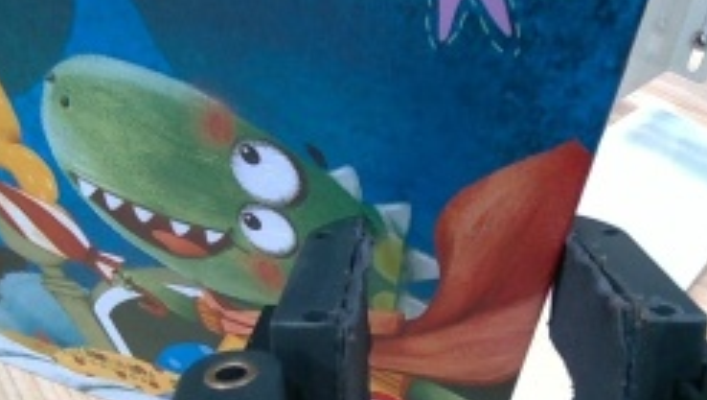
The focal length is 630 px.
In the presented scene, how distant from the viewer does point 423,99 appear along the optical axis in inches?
3.22

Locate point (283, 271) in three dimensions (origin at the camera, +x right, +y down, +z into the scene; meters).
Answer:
(-0.013, 0.013, 0.116)

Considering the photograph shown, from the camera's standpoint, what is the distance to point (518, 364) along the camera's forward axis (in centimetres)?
10.6

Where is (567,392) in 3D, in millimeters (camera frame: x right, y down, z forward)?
(70, 63, 197)

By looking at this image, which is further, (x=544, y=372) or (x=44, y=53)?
(x=544, y=372)

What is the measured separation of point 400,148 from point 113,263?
8.5cm

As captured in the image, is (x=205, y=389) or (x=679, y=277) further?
(x=679, y=277)

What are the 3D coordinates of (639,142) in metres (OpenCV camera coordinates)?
(0.148, -0.030, 0.311)

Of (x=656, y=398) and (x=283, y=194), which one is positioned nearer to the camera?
(x=656, y=398)

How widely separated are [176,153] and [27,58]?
0.089 feet

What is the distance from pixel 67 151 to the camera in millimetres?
119

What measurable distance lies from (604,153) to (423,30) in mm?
254

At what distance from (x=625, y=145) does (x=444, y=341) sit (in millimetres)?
242

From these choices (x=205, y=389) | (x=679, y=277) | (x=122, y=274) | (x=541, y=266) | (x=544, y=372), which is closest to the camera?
(x=205, y=389)

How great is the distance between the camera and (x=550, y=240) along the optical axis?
0.087 meters

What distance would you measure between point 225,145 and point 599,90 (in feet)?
0.183

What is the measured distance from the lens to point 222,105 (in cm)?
9.5

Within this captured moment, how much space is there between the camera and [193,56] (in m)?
0.092

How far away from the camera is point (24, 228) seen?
0.151 m

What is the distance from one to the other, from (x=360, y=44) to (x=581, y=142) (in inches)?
1.21

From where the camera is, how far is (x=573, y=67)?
7.2 cm

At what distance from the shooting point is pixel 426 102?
82mm

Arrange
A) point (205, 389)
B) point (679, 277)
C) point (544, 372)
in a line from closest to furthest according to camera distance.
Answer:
point (205, 389), point (544, 372), point (679, 277)
